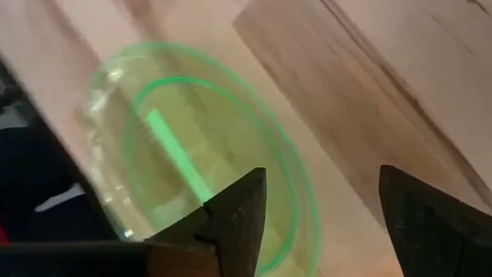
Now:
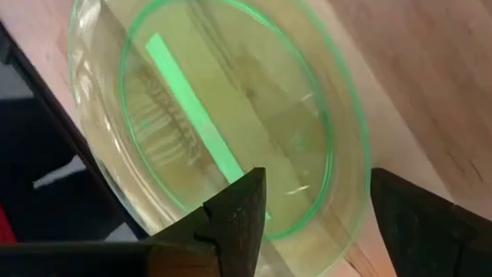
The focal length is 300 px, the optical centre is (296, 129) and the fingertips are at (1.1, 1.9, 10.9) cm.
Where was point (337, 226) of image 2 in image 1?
[303, 257]
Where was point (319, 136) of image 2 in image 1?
[284, 188]
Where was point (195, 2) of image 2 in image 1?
[184, 85]
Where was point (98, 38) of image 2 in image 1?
[109, 110]
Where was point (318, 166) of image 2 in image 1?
[286, 211]
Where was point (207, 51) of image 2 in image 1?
[194, 122]
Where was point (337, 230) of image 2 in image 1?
[304, 261]
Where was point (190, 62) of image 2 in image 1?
[182, 130]
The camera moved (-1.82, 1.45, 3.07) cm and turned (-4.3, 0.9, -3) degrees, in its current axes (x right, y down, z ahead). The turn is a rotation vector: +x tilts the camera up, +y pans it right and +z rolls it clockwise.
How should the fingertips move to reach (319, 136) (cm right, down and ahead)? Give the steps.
Same point in image 1: (284, 188)
Lens distortion: small
Without the rotation = (284, 188) rotated by (4.3, -0.9, 3) degrees = (277, 164)
Shift in x = 277 − 319 = -42 px
Pixels from centre = 277 − 296 = -19 px
Depth = (focal length × move right − pixels from centre × move ahead) ÷ shift = (300 × (-1.82) − (-19) × 3.07) ÷ (-42) = (-546 − (-58.33)) ÷ (-42) = -487.67 ÷ (-42) = 11.6 cm
Right of the camera = (x − centre x) × depth ÷ focal length = (319 − 296) × 11.6 ÷ 300 = 0.9 cm
Down from the camera = (y − centre y) × depth ÷ focal length = (136 − 129) × 11.6 ÷ 300 = 0.3 cm
Offset = (right, down, depth) − fingertips = (0.9, 0.3, 11.6) − (1.1, 1.9, 10.9) = (-0.2, -1.6, 0.7) cm
Between the fingers? maybe
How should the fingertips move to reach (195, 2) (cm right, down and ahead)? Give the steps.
Same point in image 1: (184, 85)
Lens distortion: small
Without the rotation = (184, 85) rotated by (4.3, -0.9, 3) degrees = (180, 55)
Shift in y = 55 − 2 = 53 px
Pixels from centre = 55 − 129 = -74 px
Depth = (focal length × move down − pixels from centre × move ahead) ÷ shift = (300 × 1.45 − (-74) × 3.07) ÷ 53 = (435 − (-227.18)) ÷ 53 = 662.18 ÷ 53 = 12.5 cm
Right of the camera = (x − centre x) × depth ÷ focal length = (195 − 296) × 12.5 ÷ 300 = -4.2 cm
Down from the camera = (y − centre y) × depth ÷ focal length = (2 − 129) × 12.5 ÷ 300 = -5.3 cm
Offset = (right, down, depth) − fingertips = (-4.2, -5.3, 12.5) − (1.1, 1.9, 10.9) = (-5.3, -7.2, 1.6) cm
Between the fingers? no
